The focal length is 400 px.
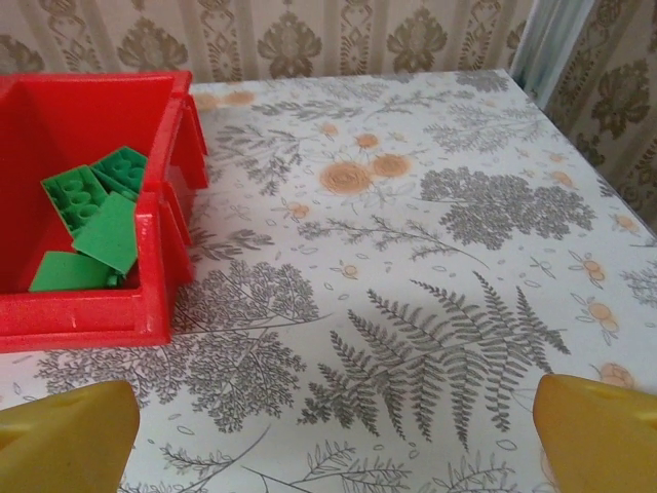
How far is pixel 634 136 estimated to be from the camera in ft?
1.200

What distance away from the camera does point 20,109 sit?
0.849 feet

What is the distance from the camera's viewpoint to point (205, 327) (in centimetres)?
23.4

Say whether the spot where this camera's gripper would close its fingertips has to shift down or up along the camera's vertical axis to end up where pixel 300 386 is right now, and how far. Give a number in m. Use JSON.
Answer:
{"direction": "down", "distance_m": 0.039}

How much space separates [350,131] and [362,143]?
2.1cm

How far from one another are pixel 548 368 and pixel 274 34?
391 millimetres

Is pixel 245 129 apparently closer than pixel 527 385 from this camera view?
No

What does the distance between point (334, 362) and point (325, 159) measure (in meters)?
0.181

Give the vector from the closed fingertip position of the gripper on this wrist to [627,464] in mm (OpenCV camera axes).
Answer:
(49, 1, -27)

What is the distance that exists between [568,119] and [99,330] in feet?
1.624

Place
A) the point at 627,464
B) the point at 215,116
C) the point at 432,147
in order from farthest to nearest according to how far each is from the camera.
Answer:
the point at 215,116
the point at 432,147
the point at 627,464

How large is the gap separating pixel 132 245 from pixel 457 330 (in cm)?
19.4

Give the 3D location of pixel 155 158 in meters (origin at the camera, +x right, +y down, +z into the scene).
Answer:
(-0.093, -0.046, 0.210)

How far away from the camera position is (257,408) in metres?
0.205

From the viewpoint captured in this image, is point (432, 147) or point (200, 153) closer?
point (200, 153)

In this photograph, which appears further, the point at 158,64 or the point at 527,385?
the point at 158,64

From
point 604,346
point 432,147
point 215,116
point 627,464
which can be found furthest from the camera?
point 215,116

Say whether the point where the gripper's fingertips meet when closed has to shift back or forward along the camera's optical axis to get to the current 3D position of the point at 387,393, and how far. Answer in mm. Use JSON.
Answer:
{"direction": "forward", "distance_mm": 118}

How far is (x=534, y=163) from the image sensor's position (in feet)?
1.125

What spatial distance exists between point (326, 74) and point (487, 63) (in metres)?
0.193

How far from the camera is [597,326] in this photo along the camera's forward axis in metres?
0.240

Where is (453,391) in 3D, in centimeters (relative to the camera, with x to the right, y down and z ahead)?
(6.5, 7.7, 21.2)

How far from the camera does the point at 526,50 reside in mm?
457

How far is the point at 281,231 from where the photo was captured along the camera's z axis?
285 millimetres

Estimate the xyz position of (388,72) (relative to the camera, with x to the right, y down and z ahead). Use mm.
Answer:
(67, -203, 466)

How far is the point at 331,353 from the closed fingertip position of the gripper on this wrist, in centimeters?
13.4

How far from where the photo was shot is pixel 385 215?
11.72 inches
